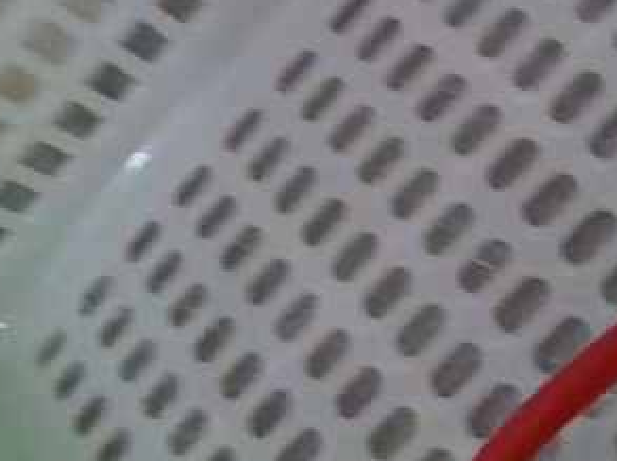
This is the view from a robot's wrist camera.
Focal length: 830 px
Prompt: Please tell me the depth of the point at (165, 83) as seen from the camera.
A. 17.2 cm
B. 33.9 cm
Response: A. 17.2 cm

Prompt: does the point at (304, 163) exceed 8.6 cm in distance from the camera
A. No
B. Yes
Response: B. Yes

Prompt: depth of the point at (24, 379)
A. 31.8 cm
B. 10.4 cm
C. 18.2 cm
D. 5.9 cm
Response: C. 18.2 cm

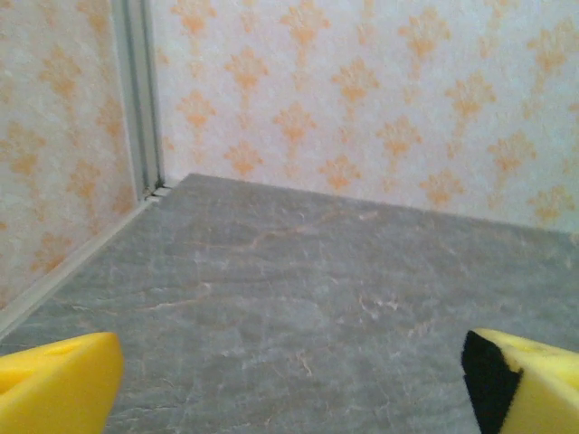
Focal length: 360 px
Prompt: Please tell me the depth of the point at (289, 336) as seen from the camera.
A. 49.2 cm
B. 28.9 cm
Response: B. 28.9 cm

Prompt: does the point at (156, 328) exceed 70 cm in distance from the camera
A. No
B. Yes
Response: A. No

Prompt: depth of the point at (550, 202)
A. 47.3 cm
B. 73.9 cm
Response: A. 47.3 cm

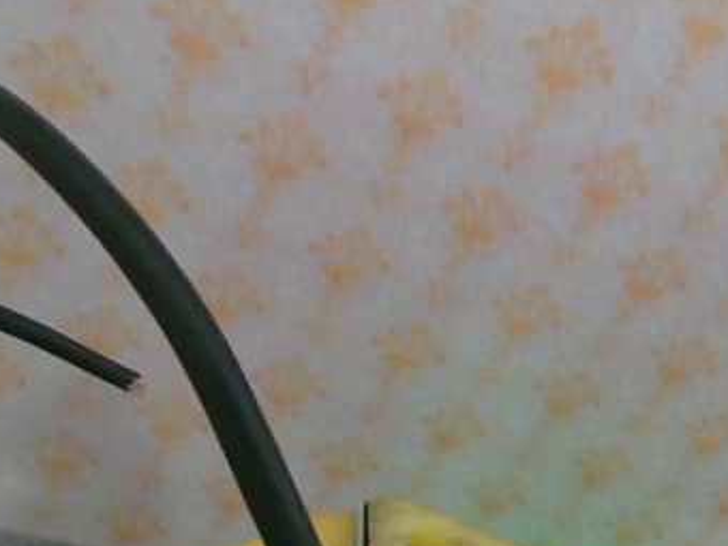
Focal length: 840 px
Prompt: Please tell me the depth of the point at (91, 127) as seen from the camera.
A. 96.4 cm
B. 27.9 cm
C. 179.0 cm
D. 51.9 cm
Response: D. 51.9 cm

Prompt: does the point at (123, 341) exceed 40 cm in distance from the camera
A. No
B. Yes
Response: B. Yes

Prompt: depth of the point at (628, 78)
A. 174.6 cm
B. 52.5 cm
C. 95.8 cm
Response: B. 52.5 cm

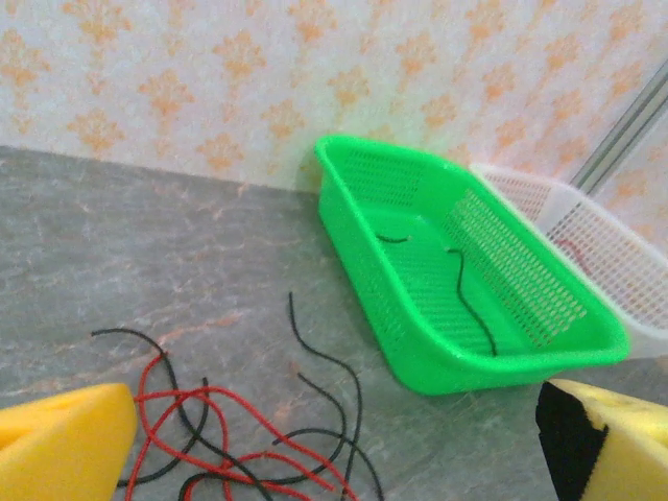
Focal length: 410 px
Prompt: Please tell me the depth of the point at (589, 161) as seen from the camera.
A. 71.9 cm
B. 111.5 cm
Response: A. 71.9 cm

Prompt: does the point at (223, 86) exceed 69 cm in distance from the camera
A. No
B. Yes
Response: A. No

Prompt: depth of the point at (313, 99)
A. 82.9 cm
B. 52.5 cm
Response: B. 52.5 cm

